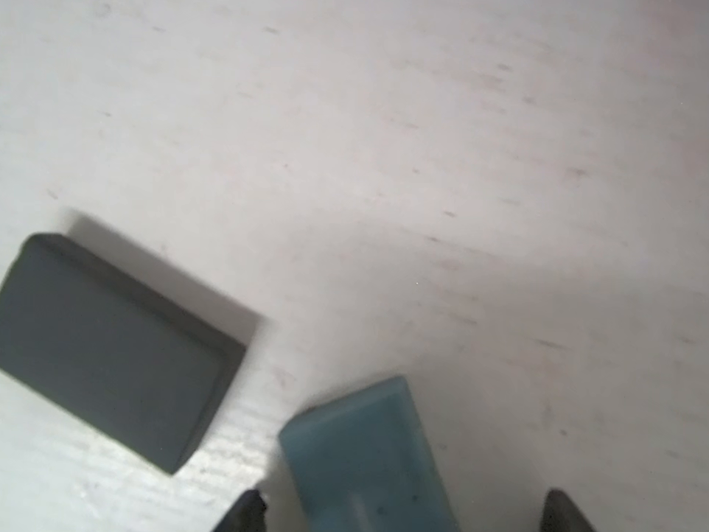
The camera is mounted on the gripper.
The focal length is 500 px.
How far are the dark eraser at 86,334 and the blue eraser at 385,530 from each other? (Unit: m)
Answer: 0.064
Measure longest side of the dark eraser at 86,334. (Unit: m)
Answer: 0.044
